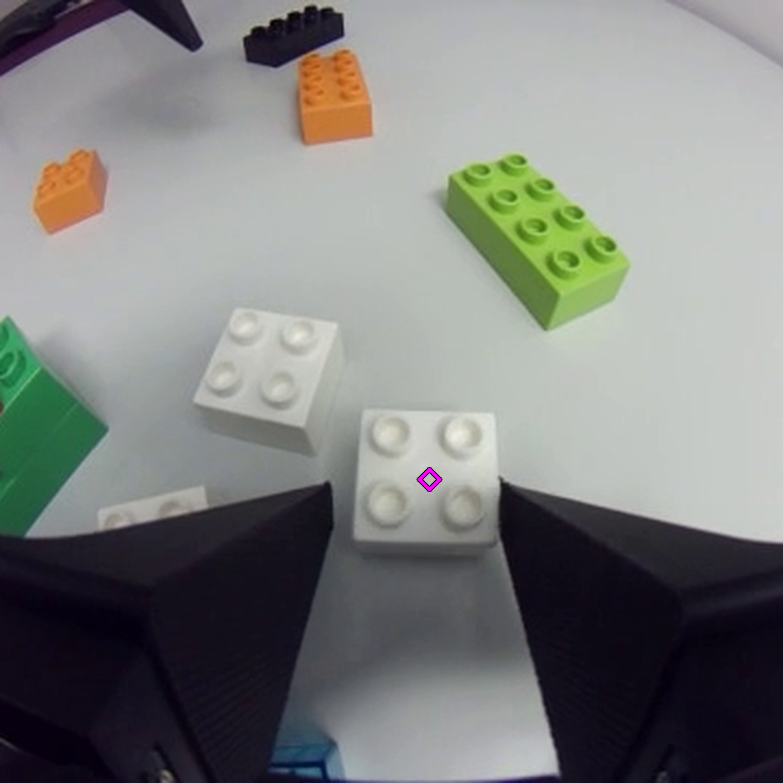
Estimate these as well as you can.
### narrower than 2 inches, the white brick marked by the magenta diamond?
Yep.

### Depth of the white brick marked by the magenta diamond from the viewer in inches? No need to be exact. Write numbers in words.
Four inches.

